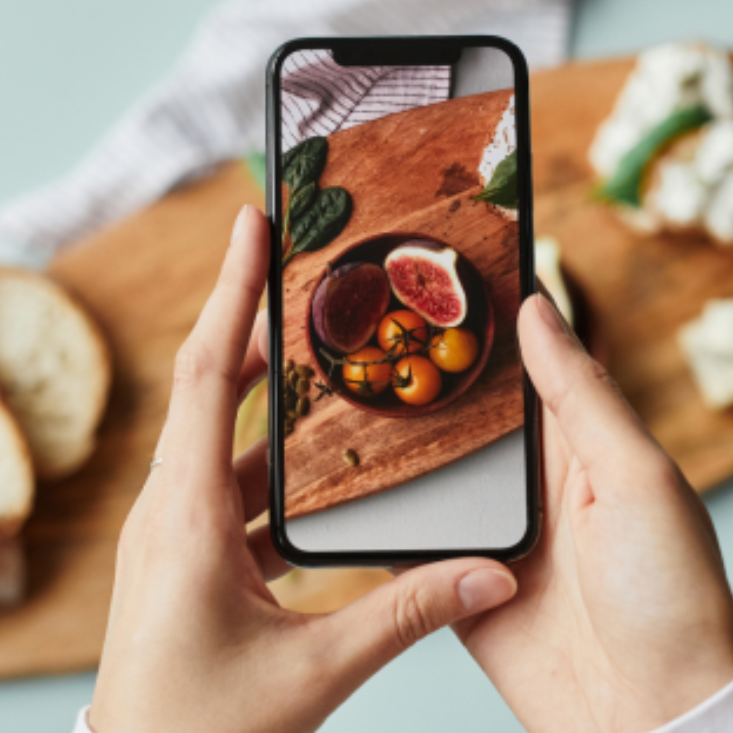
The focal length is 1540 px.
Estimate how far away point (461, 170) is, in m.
0.442
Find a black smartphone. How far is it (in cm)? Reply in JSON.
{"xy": [398, 304], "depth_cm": 43.8}
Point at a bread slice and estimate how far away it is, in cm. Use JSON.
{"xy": [38, 360], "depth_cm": 61.2}
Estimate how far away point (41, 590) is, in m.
0.600
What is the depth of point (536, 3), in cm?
64.0
